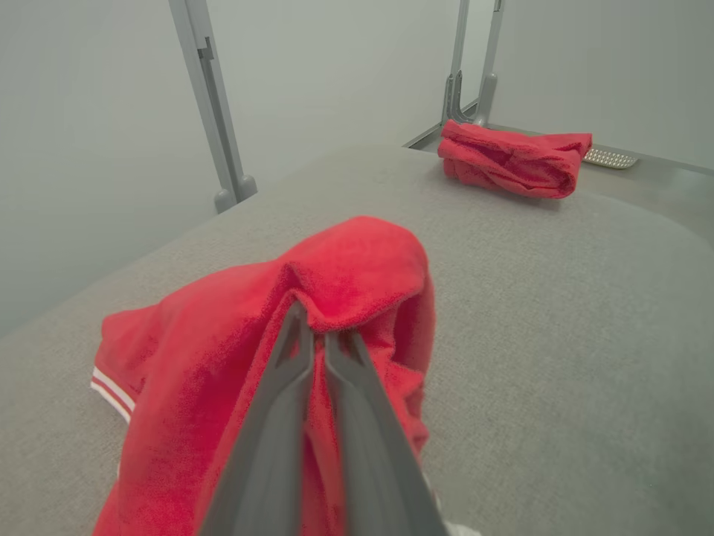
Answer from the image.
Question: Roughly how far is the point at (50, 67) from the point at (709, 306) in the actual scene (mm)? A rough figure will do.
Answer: approx 769mm

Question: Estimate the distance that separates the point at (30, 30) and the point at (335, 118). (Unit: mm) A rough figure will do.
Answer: About 641mm, straight-line.

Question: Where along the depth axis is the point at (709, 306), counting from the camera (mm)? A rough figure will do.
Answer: Approximately 308mm.

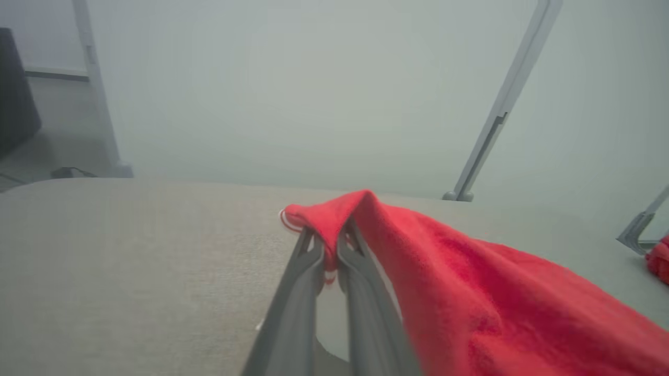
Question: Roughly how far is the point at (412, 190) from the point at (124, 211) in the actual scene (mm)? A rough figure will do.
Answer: approx 707mm

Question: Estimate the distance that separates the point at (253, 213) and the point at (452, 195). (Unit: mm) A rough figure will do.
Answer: About 707mm, straight-line.

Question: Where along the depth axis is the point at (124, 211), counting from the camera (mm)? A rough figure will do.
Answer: Approximately 297mm.

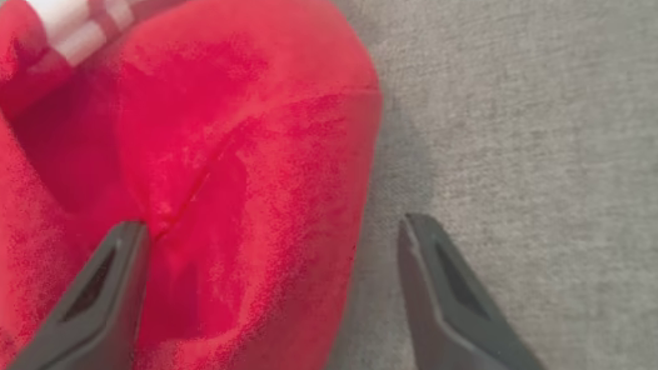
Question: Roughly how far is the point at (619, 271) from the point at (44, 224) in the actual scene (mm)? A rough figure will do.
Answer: approx 104mm

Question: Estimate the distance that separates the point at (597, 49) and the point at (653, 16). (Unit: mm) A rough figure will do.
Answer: About 12mm, straight-line.

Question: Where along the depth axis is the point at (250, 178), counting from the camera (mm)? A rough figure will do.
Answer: Approximately 115mm.

